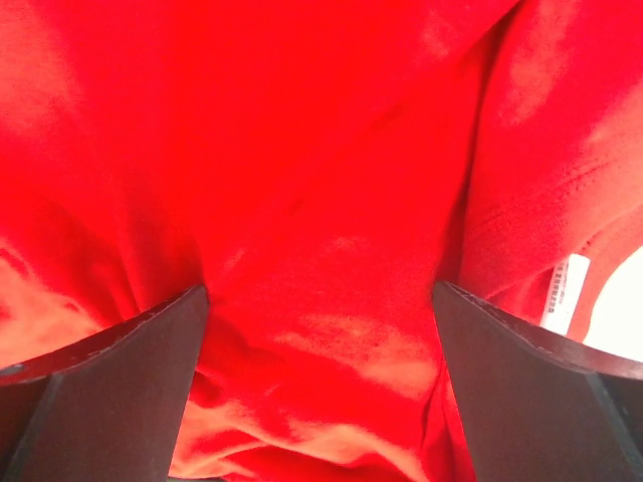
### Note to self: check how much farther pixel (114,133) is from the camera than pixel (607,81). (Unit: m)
Approximately 0.022 metres.

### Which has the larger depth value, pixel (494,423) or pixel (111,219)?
Looks like pixel (111,219).

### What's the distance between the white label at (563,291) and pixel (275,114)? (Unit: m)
About 0.117 metres, straight-line.

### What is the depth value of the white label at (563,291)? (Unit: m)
0.135 metres, roughly.

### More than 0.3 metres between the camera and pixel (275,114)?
No.

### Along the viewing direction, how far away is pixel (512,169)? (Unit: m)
Approximately 0.129 metres.

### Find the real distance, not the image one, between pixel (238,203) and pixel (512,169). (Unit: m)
The distance is about 0.096 metres.

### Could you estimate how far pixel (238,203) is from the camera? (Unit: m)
0.146 metres.

